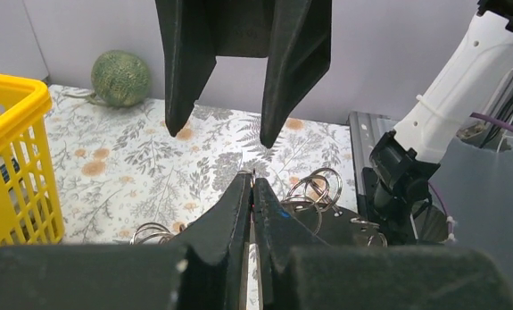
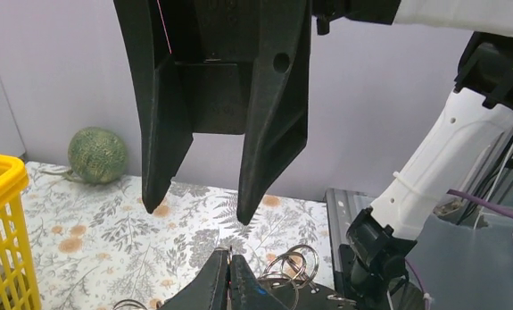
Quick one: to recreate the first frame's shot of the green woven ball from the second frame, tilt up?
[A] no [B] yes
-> A
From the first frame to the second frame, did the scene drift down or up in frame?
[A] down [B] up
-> A
